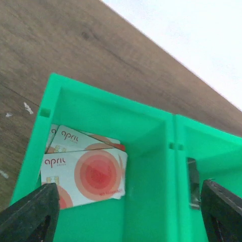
### please estimate depth for the green bin near (x=152, y=151)
(A) 0.14 m
(B) 0.42 m
(C) 0.20 m
(D) 0.29 m
C

### Depth reading at the surface at (x=52, y=226)?
(A) 0.42 m
(B) 0.92 m
(C) 0.19 m
(D) 0.09 m
D

### From where the camera stands, is the surface at (x=216, y=93) or the surface at (x=122, y=185) closer?
(A) the surface at (x=216, y=93)
(B) the surface at (x=122, y=185)
B

